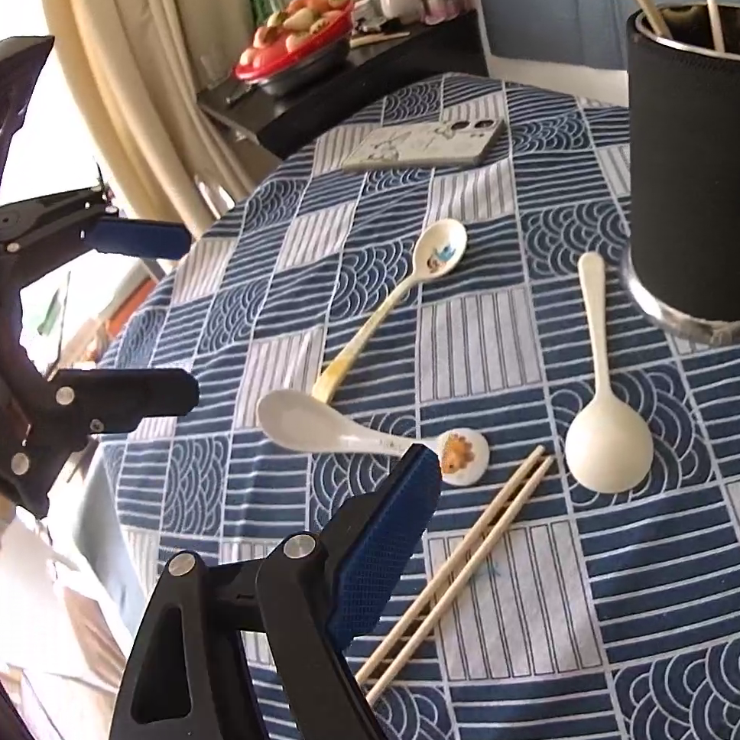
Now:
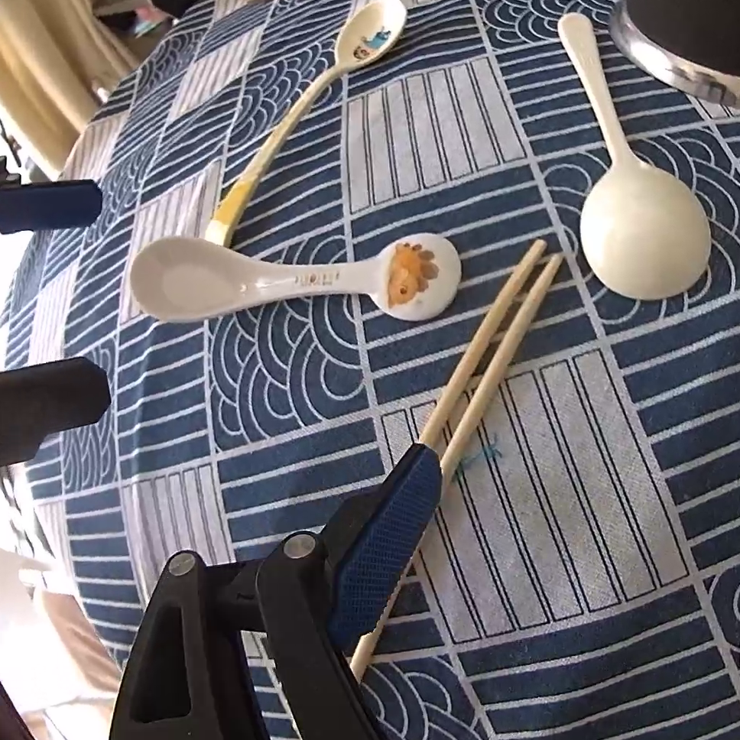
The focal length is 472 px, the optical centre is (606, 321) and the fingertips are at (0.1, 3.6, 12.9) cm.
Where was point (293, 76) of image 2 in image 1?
[380, 268]
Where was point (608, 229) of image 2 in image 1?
[584, 443]
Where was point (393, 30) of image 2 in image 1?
[457, 250]
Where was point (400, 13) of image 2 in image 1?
[463, 236]
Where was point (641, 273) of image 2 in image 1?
[602, 475]
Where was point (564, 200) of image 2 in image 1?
[561, 417]
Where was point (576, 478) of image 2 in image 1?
[541, 595]
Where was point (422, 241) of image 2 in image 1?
[466, 435]
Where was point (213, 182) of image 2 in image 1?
[317, 344]
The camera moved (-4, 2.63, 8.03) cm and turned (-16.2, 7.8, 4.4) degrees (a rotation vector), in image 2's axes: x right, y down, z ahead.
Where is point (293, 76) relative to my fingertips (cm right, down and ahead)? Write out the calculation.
Match in image 1: (380, 268)
Lens distortion: too large to triangulate
Depth by eye ≈ 19.2 cm
Right of the camera ≈ -17.3 cm
Down from the camera ≈ -13.6 cm
From the fingertips = (right, down, depth) - fingertips = (-17.3, -13.6, 19.2) - (0.1, 3.6, 12.9) = (-17.4, -17.2, 6.3) cm
Between the fingers? no
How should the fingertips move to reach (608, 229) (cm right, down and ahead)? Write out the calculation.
Match in image 1: (584, 443)
Lens distortion: small
Without the rotation = (584, 443) rotated by (16.2, -7.8, -4.4) degrees = (524, 311)
Parallax in x = 524 - 608 = -84 px
Pixels from centre = 524 - 606 = -82 px
Depth = (focal length * move right - pixels from centre * move ahead) / parallax = (472 * (-4) - (-82) * 8.03) / (-84) = (-1888 - (-658.46)) / (-84) = -1229.54 / (-84) = 14.6 cm
Right of the camera = (x - centre x) * depth / focal length = (608 - 606) * 14.6 / 472 = 0.1 cm
Down from the camera = (y - centre y) * depth / focal length = (229 - 321) * 14.6 / 472 = -2.8 cm
From the fingertips = (right, down, depth) - fingertips = (0.1, -2.8, 14.6) - (0.1, 3.6, 12.9) = (0.0, -6.4, 1.7) cm
Between the fingers? no
